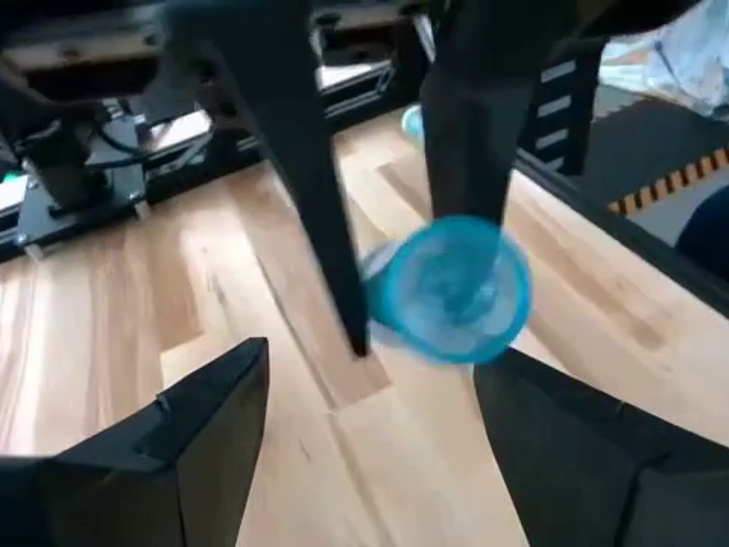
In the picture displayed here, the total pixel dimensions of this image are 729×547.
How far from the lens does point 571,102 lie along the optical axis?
24.41 inches

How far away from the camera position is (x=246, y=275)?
0.38 m

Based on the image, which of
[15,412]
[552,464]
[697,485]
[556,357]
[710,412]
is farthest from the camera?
[15,412]

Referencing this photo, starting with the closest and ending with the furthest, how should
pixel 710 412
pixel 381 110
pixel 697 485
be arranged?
1. pixel 697 485
2. pixel 710 412
3. pixel 381 110

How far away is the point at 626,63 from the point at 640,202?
844 millimetres

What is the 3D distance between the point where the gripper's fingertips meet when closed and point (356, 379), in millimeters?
194

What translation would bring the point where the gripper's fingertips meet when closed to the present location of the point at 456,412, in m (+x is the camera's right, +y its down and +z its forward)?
(0.046, 0.056, 0.162)

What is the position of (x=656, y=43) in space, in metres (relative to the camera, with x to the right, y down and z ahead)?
(1.207, -0.952, 2.092)

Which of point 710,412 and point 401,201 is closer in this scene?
point 710,412

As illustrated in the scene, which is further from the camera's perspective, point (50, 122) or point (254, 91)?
point (50, 122)

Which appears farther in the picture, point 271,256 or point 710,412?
point 271,256

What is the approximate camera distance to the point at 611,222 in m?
0.35

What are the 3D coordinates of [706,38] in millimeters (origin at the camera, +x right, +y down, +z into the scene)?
(1305, -896, 1942)

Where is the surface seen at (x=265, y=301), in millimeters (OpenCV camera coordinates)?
(-74, 21, 360)

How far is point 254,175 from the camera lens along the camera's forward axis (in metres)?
0.49

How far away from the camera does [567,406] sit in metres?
0.07

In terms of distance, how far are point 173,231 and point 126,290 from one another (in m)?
0.07

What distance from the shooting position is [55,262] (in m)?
0.45

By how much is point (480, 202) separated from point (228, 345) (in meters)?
0.26

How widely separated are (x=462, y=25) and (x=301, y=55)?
0.03 meters

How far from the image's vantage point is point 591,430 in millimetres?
68

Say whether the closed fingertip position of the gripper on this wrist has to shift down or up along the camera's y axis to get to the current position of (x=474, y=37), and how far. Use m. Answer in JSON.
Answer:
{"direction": "up", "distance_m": 0.066}

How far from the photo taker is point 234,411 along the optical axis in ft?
0.25

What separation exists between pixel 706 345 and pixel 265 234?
0.32 meters

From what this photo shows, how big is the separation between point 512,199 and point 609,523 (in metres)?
0.35

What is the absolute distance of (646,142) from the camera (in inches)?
73.47

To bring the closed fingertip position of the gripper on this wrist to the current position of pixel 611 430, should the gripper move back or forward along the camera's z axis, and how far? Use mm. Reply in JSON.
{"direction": "back", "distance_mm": 43}
